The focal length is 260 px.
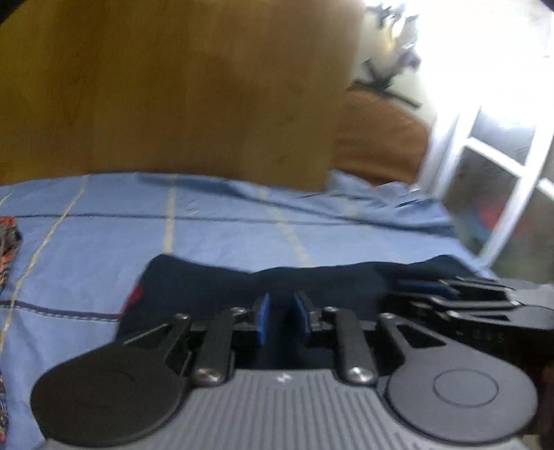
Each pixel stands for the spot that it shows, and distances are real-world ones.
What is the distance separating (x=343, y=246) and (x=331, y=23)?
413 mm

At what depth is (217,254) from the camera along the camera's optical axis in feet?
0.971

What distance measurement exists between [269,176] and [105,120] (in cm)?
32.5

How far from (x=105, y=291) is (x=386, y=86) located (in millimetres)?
630

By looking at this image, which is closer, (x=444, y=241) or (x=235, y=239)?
(x=235, y=239)

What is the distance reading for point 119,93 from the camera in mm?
307

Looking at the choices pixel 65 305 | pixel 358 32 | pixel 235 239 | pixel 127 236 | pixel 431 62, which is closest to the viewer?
pixel 65 305

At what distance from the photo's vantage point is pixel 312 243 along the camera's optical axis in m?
0.375

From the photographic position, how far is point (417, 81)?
1.648 ft

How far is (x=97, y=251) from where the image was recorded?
0.235 m

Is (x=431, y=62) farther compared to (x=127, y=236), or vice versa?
(x=431, y=62)

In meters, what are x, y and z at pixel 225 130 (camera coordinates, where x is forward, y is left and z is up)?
(0.421, 0.097, 0.181)

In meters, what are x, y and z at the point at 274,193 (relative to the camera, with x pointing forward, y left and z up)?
(0.481, 0.014, 0.077)

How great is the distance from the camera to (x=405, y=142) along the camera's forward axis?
0.591m

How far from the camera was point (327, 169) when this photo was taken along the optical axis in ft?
1.785

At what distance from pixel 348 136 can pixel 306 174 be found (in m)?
0.127

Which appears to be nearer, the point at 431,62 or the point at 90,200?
the point at 90,200

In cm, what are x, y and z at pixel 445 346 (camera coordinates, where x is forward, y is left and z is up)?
(6.5, -5.1, -3.4)

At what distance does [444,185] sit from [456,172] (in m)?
0.058

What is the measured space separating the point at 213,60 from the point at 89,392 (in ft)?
1.436

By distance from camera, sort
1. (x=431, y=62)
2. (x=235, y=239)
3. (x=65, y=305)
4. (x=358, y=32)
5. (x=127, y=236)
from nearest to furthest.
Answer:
(x=65, y=305) < (x=127, y=236) < (x=235, y=239) < (x=358, y=32) < (x=431, y=62)

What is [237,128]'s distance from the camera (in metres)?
0.428

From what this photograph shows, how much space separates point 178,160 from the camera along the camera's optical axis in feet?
1.368
